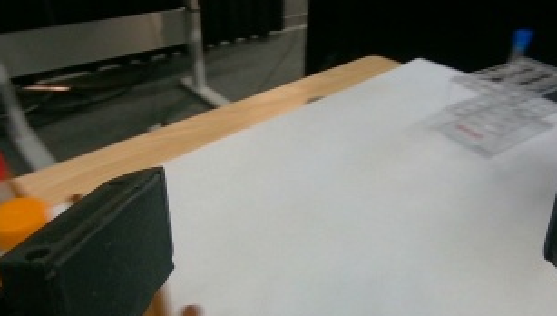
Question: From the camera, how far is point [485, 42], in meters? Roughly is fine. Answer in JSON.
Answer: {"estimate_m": 1.04}

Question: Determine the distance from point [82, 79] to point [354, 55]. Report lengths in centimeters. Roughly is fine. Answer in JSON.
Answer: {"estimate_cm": 138}

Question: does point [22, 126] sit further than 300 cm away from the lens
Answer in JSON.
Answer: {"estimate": false}

